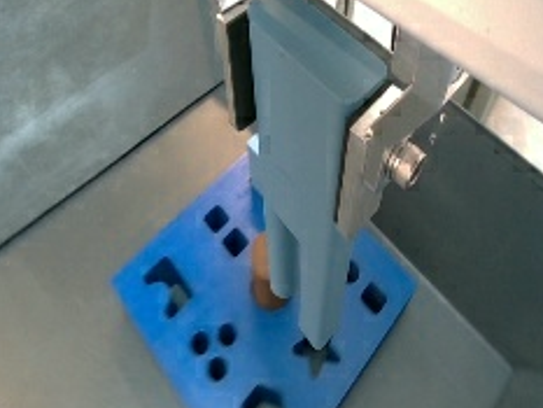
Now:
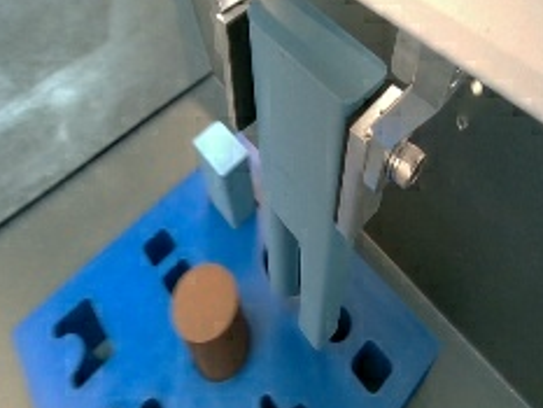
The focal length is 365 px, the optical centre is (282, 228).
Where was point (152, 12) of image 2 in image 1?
[183, 24]
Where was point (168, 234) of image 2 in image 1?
[222, 209]
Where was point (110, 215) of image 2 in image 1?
[158, 194]
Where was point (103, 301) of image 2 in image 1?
[179, 258]
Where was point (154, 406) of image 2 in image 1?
[229, 328]
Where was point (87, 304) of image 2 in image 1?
[166, 260]
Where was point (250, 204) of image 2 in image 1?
hidden
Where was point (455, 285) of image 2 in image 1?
[424, 247]
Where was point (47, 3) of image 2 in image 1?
[99, 14]
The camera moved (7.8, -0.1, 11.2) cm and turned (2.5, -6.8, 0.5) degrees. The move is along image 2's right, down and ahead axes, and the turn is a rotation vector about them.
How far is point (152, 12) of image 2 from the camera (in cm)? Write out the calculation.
In image 1: (183, 24)
Lens distortion: small, but non-square pixels can throw off triangulation
Depth by eye: about 45.2 cm
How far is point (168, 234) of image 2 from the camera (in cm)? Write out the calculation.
In image 1: (222, 209)
Lens distortion: small
With the camera's turn undone = (222, 209) rotated by (-2.5, 6.8, -0.5) degrees = (266, 225)
Parallax in x = 266 - 168 = 98 px
Pixels from centre = 266 - 282 = -16 px
Depth = (focal length * move right - pixels from centre * move ahead) / parallax = (365 * 7.8 - (-16) * 11.2) / 98 = (2847 - (-179.2)) / 98 = 3026.2 / 98 = 30.9 cm
